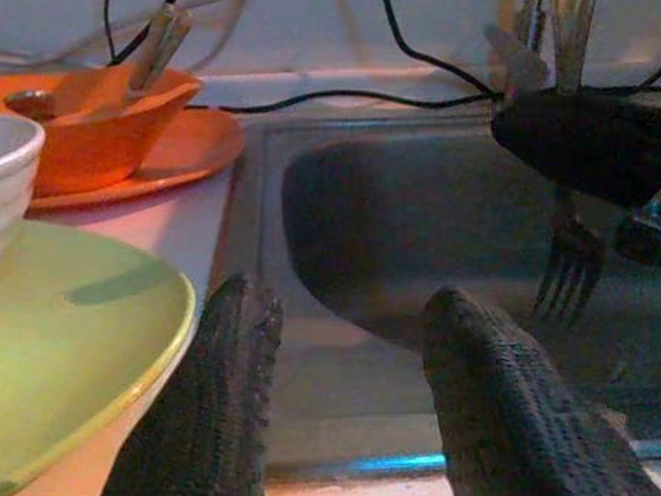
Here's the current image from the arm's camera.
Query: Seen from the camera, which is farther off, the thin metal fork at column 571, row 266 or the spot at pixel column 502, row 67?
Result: the spot at pixel column 502, row 67
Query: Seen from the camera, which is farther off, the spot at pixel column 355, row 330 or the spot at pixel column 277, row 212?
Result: the spot at pixel column 277, row 212
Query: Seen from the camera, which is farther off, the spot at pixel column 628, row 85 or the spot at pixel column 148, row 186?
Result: the spot at pixel column 628, row 85
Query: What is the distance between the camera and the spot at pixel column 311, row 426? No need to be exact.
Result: 6in
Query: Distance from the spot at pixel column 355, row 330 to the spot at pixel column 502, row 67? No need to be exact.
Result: 17in
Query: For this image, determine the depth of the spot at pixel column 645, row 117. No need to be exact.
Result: 7in
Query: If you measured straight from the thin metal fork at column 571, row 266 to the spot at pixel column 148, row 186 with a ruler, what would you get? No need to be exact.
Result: 9in
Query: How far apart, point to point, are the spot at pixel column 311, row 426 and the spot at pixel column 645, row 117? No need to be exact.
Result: 5in
